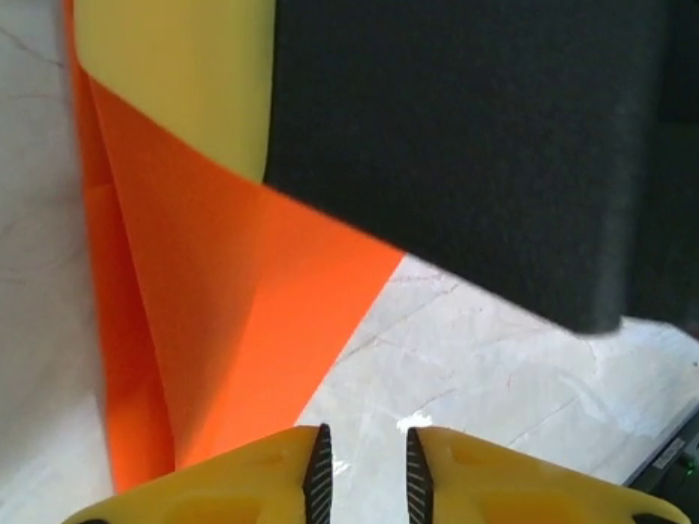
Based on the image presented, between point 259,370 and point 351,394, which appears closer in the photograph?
point 259,370

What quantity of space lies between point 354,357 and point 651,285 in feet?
0.322

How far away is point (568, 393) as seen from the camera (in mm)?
253

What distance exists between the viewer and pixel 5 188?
0.276 feet

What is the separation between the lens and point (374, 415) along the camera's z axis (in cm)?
16.0

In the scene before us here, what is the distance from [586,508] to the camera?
0.066 m

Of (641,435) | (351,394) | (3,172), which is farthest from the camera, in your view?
(641,435)

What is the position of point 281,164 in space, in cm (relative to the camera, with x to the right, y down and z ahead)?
(-0.6, -0.9, 5.1)

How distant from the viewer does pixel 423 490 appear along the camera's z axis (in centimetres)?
7.9

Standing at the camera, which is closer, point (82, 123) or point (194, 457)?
point (82, 123)

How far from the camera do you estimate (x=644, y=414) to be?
345 millimetres

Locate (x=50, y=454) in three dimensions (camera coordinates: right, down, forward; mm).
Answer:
(-50, 32, 100)

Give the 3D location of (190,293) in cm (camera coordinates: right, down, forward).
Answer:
(-2.9, 0.6, 10.7)

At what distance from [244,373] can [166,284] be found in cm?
2.9

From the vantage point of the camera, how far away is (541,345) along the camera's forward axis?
0.726 feet

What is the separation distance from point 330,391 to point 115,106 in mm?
85

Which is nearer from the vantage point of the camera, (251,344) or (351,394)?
(251,344)

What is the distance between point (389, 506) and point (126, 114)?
0.450 feet

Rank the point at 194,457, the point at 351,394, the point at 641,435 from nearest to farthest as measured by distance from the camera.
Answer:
the point at 194,457, the point at 351,394, the point at 641,435

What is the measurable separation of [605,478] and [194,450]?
281 mm

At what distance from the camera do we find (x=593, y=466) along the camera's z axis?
304 millimetres

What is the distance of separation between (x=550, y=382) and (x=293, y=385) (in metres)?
0.140

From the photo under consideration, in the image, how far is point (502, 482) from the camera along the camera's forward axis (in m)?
0.072
